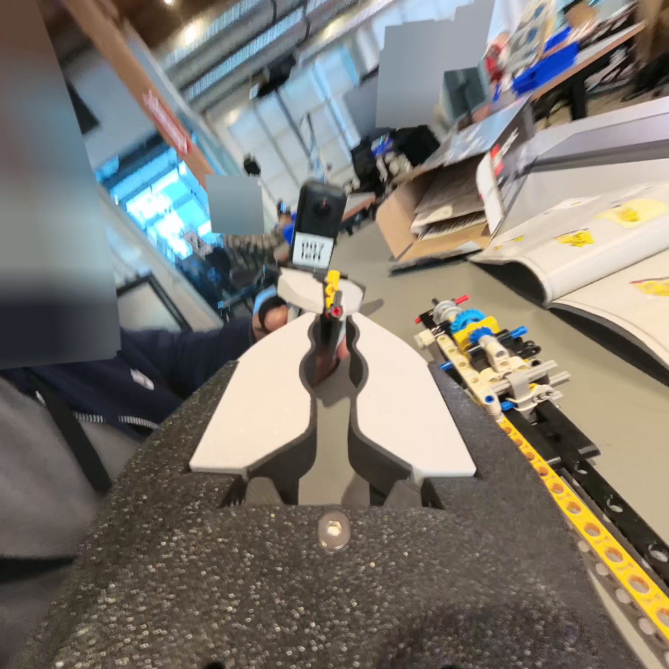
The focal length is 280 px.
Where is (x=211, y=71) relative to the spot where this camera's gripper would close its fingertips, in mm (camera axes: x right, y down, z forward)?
(-1697, -3619, 3723)

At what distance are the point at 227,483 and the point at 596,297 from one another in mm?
239

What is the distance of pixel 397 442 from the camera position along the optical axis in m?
0.070

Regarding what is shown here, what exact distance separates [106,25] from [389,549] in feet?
11.336

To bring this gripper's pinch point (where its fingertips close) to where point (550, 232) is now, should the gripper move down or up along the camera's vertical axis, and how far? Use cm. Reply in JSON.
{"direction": "up", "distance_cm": 8.6}

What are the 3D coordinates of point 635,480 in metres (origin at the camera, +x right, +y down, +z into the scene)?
(0.134, 0.065, 0.125)

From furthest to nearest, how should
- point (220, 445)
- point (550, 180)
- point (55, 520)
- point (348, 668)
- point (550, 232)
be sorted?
point (550, 180) > point (550, 232) > point (55, 520) > point (220, 445) > point (348, 668)

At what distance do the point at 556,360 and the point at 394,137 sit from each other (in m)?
2.555

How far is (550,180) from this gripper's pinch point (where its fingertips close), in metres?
0.451

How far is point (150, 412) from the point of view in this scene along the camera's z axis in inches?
12.16

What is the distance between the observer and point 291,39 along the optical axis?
4.117 meters

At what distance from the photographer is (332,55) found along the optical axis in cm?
493.2

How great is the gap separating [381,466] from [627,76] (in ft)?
16.869

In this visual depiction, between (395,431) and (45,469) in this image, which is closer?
(395,431)

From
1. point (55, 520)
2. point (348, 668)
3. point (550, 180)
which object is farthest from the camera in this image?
point (550, 180)

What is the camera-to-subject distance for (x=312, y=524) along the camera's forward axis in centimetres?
5.1

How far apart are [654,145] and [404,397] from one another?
494mm

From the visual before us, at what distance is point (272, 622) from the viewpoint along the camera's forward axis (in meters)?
0.040

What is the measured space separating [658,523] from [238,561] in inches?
6.49

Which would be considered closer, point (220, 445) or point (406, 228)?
point (220, 445)

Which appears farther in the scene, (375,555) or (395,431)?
(395,431)

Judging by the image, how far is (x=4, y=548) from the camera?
163mm

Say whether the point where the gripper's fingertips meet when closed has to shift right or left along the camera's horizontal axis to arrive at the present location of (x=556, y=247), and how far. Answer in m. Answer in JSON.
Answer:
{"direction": "right", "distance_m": 0.173}

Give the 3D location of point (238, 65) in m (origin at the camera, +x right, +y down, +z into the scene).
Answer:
(-1.351, -3.803, 3.966)

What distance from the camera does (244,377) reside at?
0.288 feet

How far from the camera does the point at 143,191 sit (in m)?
4.113

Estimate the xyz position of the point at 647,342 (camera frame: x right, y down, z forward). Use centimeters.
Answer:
(16.4, 0.4, 14.7)
